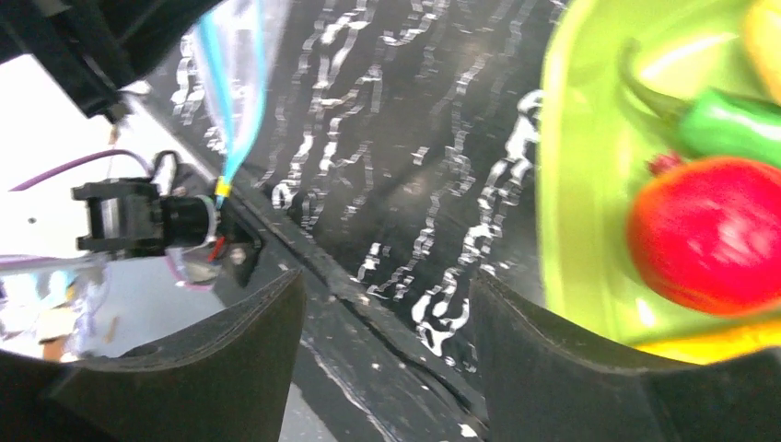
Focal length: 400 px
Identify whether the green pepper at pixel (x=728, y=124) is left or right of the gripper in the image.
right
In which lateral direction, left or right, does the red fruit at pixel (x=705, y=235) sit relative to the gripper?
right
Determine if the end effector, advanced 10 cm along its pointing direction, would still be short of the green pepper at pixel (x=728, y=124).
no
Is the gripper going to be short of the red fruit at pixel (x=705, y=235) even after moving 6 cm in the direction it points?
no
